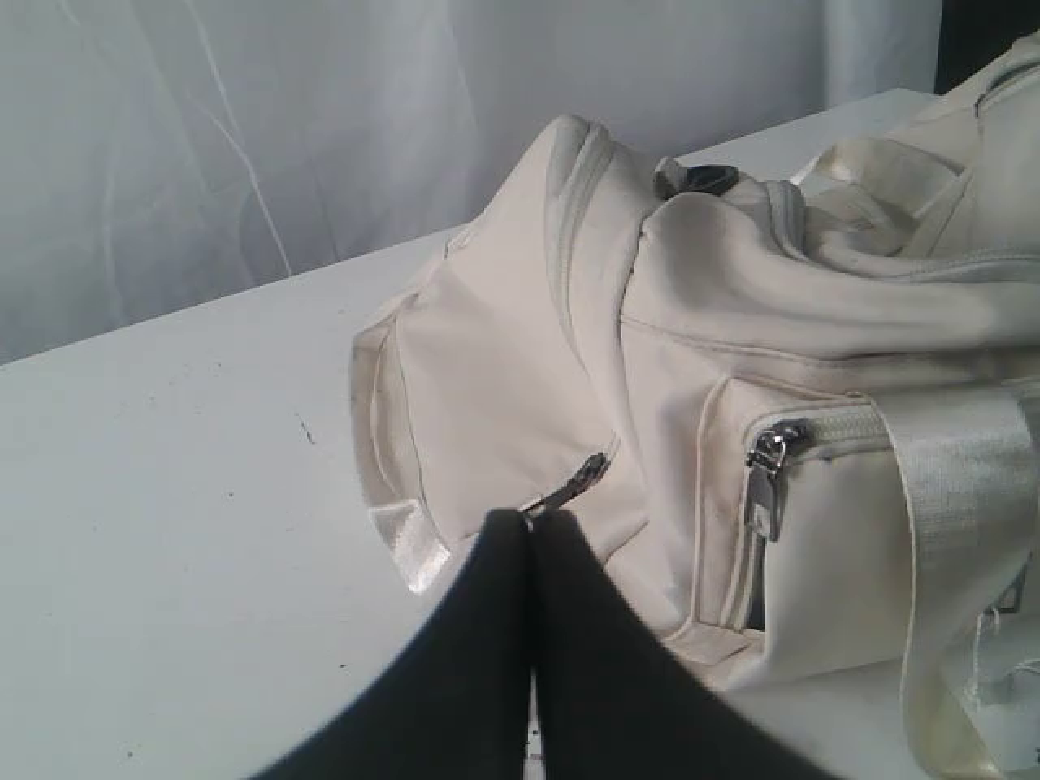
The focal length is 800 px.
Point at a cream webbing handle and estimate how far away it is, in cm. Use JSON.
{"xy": [962, 442], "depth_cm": 19.9}
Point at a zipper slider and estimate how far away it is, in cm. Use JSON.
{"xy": [767, 455], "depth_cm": 20.9}
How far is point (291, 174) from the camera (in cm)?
75.3
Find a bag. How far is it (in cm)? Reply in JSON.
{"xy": [771, 389], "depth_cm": 21.4}
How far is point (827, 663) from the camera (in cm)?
24.4
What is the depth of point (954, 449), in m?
0.199
